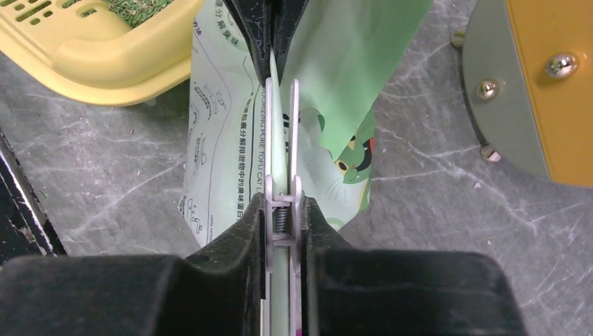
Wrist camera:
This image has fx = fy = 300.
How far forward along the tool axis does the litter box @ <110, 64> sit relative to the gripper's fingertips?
11.0 cm.
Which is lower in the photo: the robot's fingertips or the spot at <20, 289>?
The spot at <20, 289>.
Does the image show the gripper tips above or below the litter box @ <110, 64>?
Below.
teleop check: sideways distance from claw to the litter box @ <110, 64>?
Left 13.1 cm.
